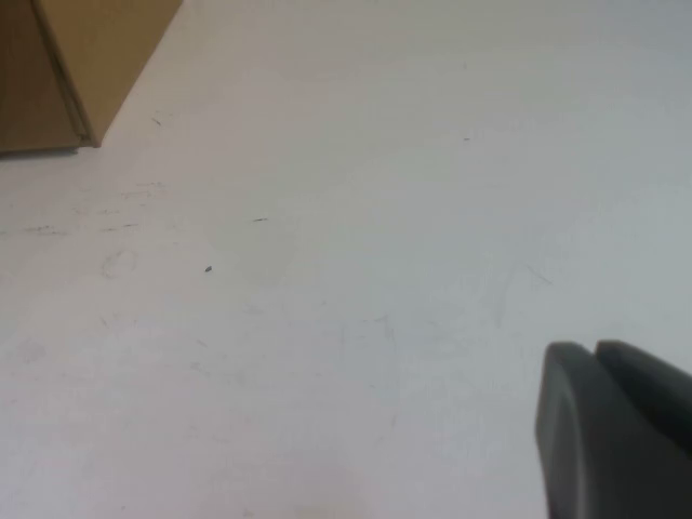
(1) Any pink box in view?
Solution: no
(2) Measured from the camera, is point (660, 434) farther than point (131, 20)?
Solution: no
